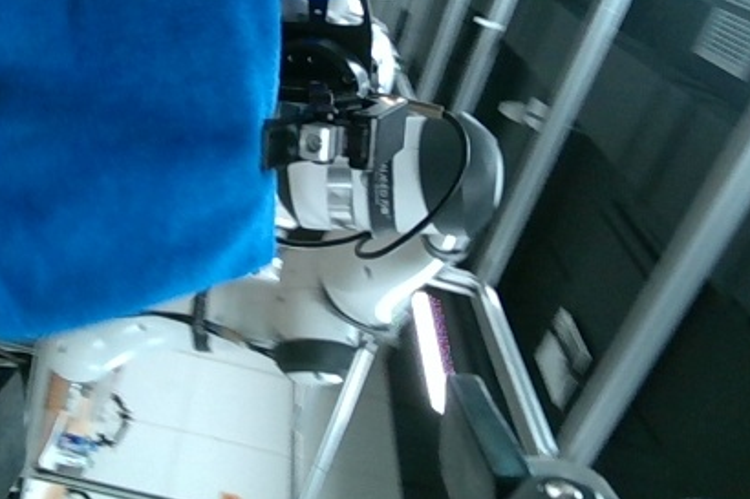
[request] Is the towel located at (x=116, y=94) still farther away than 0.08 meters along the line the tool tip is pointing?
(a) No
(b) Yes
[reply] a
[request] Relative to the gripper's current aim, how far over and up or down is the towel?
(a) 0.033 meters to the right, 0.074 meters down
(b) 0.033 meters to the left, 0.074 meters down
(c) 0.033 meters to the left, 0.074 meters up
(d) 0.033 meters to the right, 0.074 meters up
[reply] c
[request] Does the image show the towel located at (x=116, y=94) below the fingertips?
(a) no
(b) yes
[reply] a
